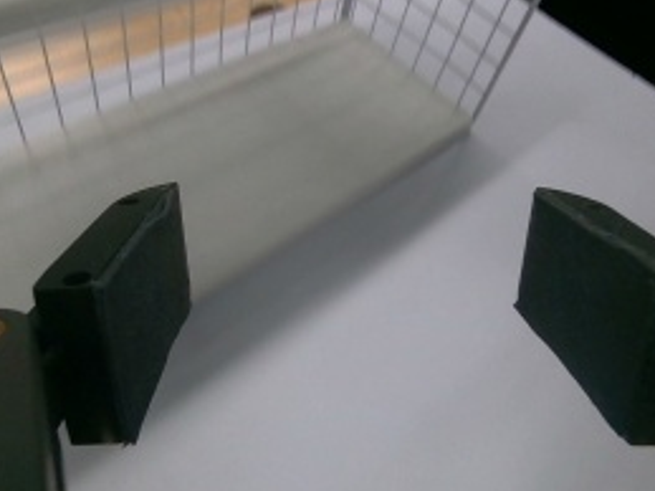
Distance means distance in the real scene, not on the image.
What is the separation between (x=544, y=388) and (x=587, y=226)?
26.7 cm

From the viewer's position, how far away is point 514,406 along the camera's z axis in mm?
315

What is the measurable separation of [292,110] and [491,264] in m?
0.181

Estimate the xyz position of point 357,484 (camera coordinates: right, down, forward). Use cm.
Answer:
(1.5, 11.8, 27.3)

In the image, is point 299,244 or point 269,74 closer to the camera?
point 299,244

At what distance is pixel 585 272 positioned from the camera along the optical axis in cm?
9.0

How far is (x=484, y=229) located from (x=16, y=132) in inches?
12.58

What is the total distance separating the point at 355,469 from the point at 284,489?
3.7 centimetres

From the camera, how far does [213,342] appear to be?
30.0 cm

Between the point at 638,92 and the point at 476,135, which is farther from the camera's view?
the point at 638,92

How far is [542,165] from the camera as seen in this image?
0.444 meters

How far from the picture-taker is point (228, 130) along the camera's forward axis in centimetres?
38.3

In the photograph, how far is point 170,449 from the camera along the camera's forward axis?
26.5 cm

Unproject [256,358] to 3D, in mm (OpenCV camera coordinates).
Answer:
(-39, 61, 300)

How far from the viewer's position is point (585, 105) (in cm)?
50.7

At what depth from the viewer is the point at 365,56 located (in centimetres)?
46.3

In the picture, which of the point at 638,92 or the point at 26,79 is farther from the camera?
the point at 638,92

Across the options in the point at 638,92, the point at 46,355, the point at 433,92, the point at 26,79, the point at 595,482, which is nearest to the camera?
the point at 46,355

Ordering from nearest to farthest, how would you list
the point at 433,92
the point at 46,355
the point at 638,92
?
the point at 46,355, the point at 433,92, the point at 638,92

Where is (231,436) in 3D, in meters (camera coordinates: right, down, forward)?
(-0.048, 0.095, 0.273)

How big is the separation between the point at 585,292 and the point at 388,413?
0.732 ft

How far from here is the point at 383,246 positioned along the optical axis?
0.363 meters

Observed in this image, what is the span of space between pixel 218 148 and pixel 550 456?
0.903 ft
